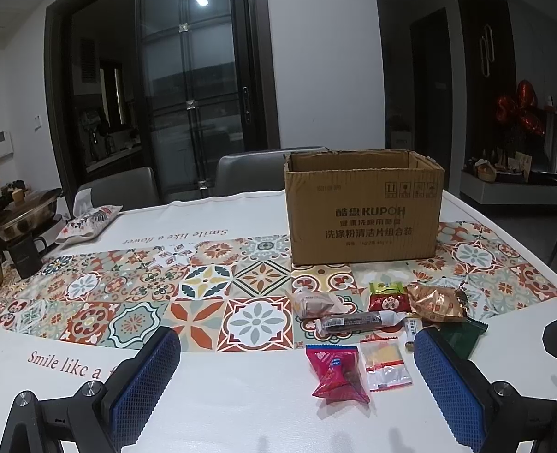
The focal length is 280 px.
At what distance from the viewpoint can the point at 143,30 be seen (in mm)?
1297

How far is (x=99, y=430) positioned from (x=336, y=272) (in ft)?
1.30

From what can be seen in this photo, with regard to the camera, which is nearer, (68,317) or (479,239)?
(68,317)

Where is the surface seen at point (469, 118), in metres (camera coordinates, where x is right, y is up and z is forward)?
(1.720, 1.036, 2.042)

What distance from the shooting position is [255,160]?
872mm

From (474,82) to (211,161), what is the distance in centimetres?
235.8

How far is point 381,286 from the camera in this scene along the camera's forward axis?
0.35m

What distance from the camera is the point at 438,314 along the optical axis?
0.27 metres

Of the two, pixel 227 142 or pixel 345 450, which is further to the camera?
pixel 227 142

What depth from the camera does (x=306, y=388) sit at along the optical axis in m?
0.24

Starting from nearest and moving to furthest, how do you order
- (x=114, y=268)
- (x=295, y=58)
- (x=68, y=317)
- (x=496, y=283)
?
1. (x=496, y=283)
2. (x=68, y=317)
3. (x=114, y=268)
4. (x=295, y=58)

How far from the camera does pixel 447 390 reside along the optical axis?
6.9cm

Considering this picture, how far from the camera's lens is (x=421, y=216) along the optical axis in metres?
0.38

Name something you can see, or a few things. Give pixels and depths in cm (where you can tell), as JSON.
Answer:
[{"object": "red packet", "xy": [337, 371], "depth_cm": 22.1}, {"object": "clear packet", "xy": [386, 364]}]

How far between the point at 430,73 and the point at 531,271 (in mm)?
3218

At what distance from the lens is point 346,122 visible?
145.6 centimetres

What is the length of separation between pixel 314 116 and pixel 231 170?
0.79 meters

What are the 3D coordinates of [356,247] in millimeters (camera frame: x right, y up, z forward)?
(118, -30, 417)
